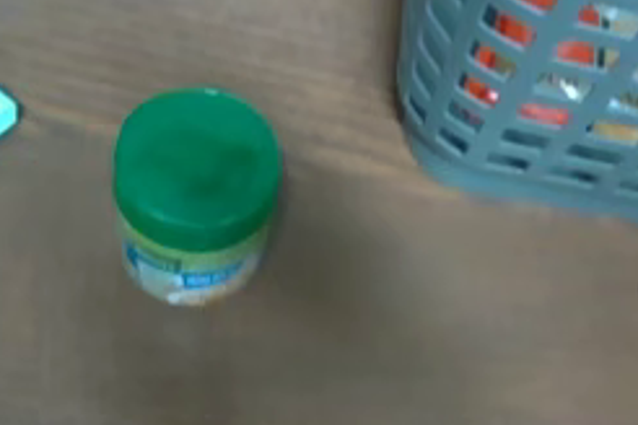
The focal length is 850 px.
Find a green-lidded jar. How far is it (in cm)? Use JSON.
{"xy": [195, 156], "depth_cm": 33.4}
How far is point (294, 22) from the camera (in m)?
0.483
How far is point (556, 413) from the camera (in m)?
0.405
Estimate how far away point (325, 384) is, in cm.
38.7
